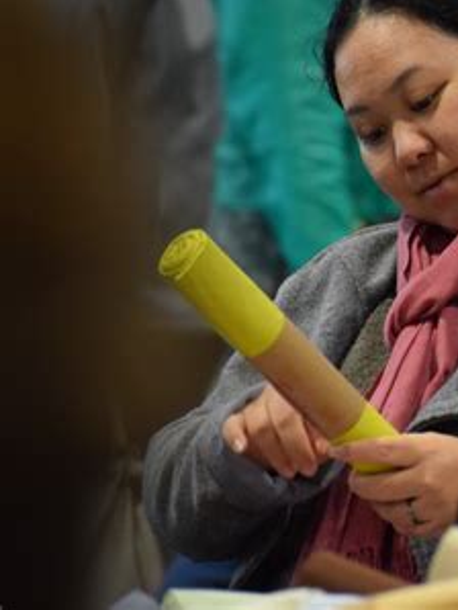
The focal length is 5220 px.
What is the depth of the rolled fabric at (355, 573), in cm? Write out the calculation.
Edge pixels: (297, 567), (409, 585)
True span ~ 7.5 cm
Span in pixels = sqrt((409 - 297)**2 + (585 - 567)**2) = 113 px
Distance = focal length * true span / span in pixels = 5220 * 7.5 / 113 = 346.5 cm
